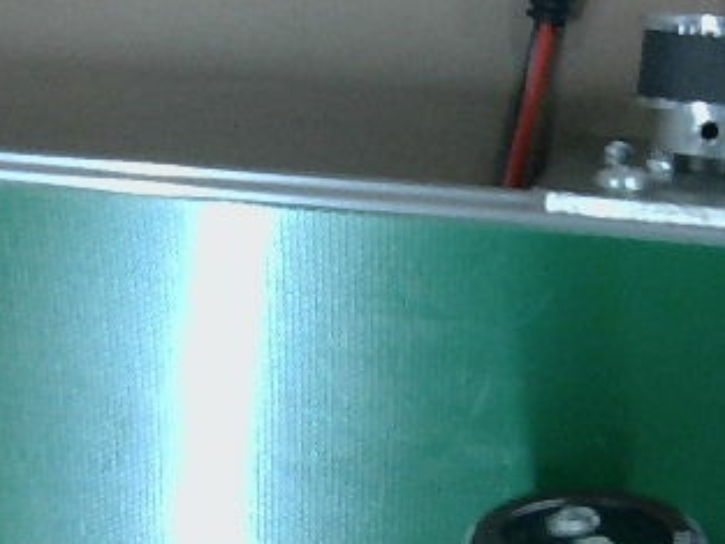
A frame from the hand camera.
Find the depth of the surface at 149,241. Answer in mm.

160 mm.

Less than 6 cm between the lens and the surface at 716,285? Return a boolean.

False

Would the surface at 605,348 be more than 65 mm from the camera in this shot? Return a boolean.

True

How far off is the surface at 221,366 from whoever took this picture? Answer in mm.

It's about 162 mm away.

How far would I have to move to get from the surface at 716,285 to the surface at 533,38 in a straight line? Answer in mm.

79 mm or so.

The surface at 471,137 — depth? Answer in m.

Roughly 0.212 m from the viewpoint.

